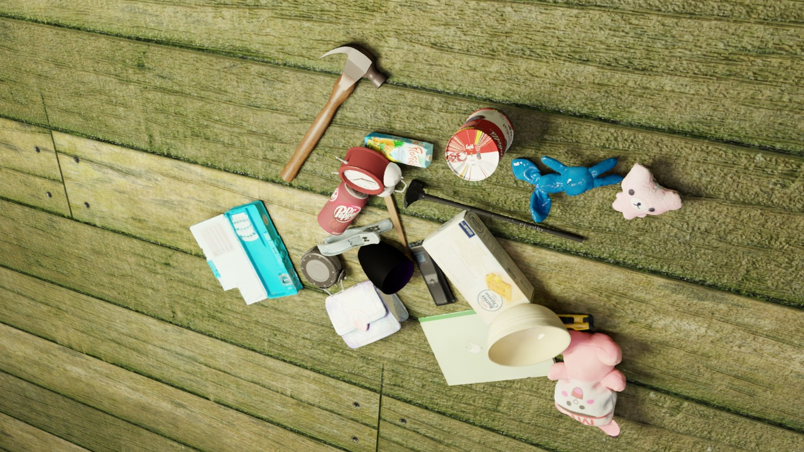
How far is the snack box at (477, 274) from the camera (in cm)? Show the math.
Edge pixels: (443, 223), (509, 306)
True size across the line of sight ≈ 20.1 cm
Size in pixels = sqrt((509 - 443)^2 + (306 - 223)^2) = 106 px
Focal length ≈ 580 px
Depth = focal length * true size / size in pixels = 580 * 20.1 / 106 = 110.0 cm
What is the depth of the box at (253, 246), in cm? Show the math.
Edge pixels: (233, 207), (279, 297)
True size across the line of sight ≈ 22.9 cm
Size in pixels = sqrt((279 - 233)^2 + (297 - 207)^2) = 101 px
Depth = focal length * true size / size in pixels = 580 * 22.9 / 101 = 131.5 cm
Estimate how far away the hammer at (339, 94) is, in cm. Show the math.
Edge pixels: (380, 72), (281, 178)
True size across the line of sight ≈ 27.2 cm
Size in pixels = sqrt((380 - 281)^2 + (178 - 72)^2) = 145 px
Depth = focal length * true size / size in pixels = 580 * 27.2 / 145 = 108.8 cm
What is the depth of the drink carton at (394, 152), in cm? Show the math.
Edge pixels: (364, 142), (432, 156)
True size across the line of sight ≈ 12.7 cm
Size in pixels = sqrt((432 - 364)^2 + (156 - 142)^2) = 69 px
Depth = focal length * true size / size in pixels = 580 * 12.7 / 69 = 106.8 cm
